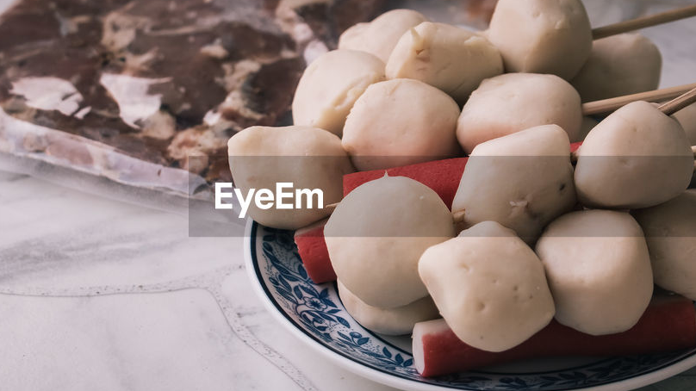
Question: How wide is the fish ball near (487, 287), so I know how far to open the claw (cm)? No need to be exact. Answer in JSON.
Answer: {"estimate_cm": 4}

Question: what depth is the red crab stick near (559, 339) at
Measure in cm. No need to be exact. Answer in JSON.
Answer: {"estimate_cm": 39}

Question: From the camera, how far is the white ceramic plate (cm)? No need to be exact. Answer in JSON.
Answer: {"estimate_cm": 38}

